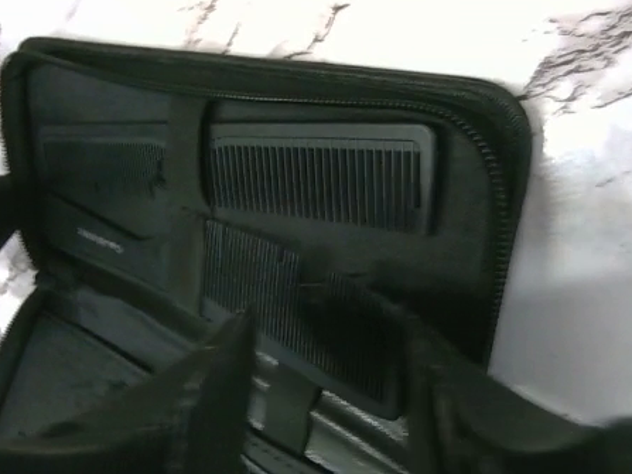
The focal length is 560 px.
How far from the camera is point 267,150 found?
0.539 feet

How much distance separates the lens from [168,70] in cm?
18.9

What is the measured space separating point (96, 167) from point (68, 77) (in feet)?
0.122

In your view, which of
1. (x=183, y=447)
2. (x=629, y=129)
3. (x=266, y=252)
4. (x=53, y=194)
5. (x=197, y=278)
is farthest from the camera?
(x=53, y=194)

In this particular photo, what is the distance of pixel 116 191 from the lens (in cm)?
21.6

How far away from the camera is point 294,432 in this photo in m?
0.177

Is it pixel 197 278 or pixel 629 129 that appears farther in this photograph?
pixel 197 278

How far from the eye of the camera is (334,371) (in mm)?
165

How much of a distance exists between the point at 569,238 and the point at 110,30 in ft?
0.610

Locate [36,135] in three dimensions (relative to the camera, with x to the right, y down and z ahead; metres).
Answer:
(-0.118, -0.043, 0.243)

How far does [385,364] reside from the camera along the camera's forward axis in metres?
0.154

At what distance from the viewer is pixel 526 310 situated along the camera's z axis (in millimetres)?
136

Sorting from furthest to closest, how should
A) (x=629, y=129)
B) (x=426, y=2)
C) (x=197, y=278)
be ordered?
(x=197, y=278) > (x=426, y=2) > (x=629, y=129)

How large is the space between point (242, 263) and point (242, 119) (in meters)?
0.045

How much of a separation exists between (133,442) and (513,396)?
0.057 m

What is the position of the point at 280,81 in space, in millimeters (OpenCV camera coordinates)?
(-10, -44, 160)

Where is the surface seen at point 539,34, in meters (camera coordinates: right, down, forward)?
(0.051, -0.046, 0.125)

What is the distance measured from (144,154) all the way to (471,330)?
0.420 feet

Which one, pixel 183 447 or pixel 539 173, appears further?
pixel 539 173

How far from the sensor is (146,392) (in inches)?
3.71

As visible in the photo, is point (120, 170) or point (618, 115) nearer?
point (618, 115)

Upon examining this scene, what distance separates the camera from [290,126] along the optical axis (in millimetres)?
159
